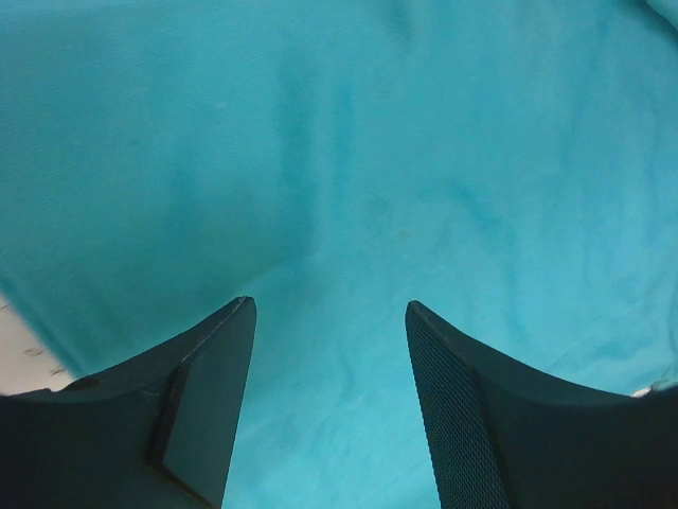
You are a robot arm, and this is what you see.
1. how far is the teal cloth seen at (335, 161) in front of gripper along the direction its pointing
6.0 cm.
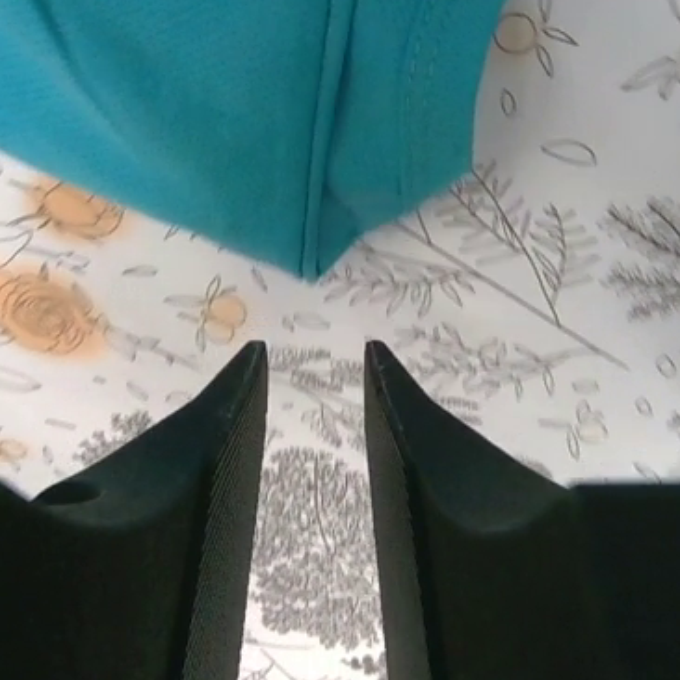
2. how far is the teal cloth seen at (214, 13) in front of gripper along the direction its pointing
4.0 cm.
